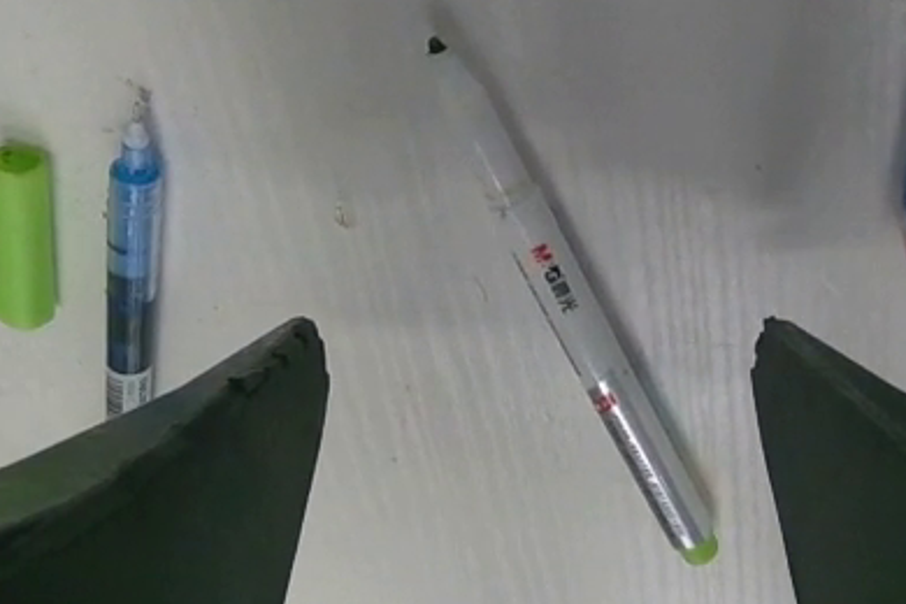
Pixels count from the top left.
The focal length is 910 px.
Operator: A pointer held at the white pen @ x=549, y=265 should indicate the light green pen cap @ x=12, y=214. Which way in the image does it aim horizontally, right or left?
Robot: left
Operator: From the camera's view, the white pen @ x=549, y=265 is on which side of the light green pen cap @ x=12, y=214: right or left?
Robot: right
